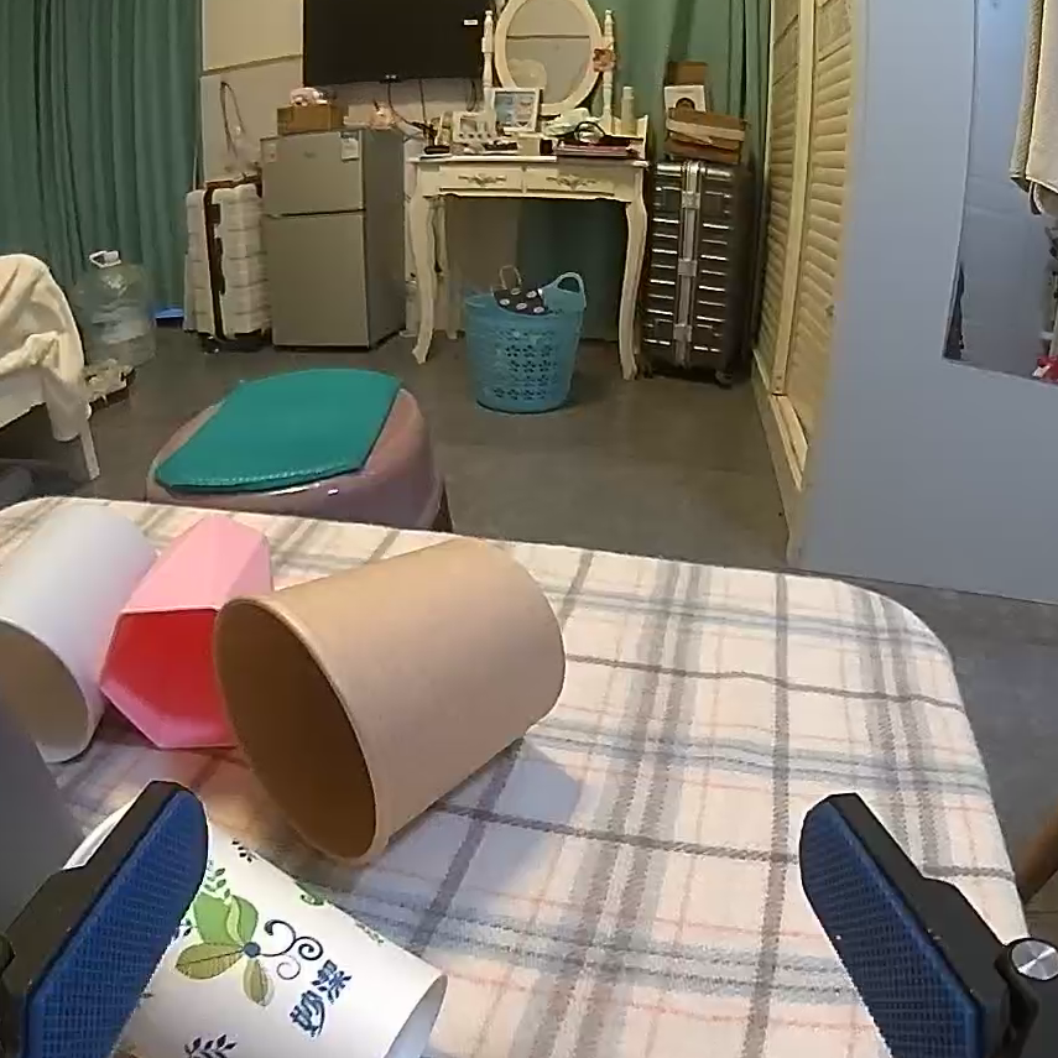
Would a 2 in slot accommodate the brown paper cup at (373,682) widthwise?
nope
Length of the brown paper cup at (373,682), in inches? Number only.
4.6
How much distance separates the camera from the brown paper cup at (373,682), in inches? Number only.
7.7
